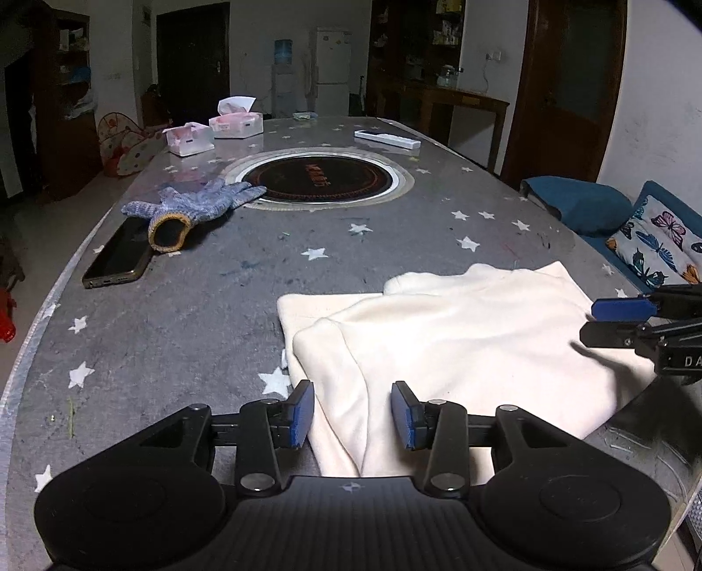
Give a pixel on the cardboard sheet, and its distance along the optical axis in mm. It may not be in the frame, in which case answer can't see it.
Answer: can't see it
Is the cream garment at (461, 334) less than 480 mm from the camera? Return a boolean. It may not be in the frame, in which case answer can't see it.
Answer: true
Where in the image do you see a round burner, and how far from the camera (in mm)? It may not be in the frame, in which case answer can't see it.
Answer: (323, 180), 474 mm
